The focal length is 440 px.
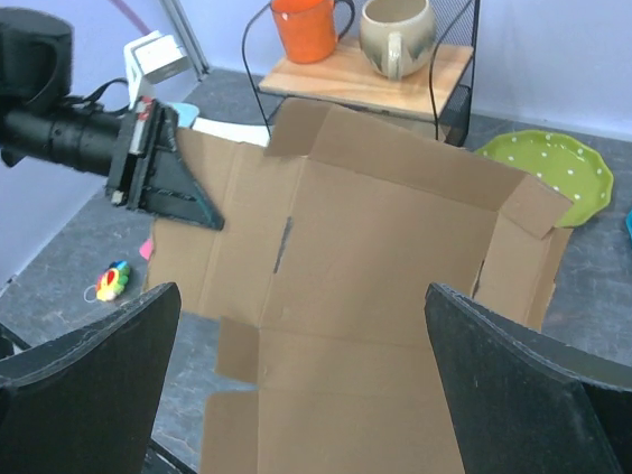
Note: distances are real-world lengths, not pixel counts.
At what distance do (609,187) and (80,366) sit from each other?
2.292ft

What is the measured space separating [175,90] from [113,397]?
104.5 cm

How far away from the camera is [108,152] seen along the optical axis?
0.371m

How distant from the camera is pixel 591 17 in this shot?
0.596m

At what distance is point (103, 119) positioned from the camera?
37.3cm

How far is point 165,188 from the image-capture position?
0.395 metres

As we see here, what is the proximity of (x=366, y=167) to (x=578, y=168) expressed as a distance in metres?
0.428

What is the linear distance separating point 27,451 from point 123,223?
795 millimetres

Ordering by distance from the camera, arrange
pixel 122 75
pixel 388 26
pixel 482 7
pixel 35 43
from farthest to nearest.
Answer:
pixel 122 75 > pixel 482 7 > pixel 388 26 > pixel 35 43

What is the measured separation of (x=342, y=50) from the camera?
2.213ft

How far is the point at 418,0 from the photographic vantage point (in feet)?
1.843

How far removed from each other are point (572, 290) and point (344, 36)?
0.489m

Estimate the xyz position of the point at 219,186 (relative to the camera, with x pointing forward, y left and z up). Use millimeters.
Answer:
(412, 92, 48)

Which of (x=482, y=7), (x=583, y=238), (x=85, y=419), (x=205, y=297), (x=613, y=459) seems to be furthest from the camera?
(x=482, y=7)

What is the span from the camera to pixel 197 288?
0.416 meters

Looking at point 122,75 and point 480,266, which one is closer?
point 480,266

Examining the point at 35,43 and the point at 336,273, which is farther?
the point at 336,273

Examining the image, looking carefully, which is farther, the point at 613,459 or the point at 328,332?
the point at 328,332

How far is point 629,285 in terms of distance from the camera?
551 mm

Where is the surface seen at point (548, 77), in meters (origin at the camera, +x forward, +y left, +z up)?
(0.692, -0.368, 0.252)

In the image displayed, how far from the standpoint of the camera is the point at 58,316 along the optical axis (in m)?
0.707

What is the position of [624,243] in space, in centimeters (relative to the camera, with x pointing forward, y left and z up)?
(58.2, -40.7, -0.9)

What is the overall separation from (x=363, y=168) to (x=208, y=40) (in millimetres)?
785
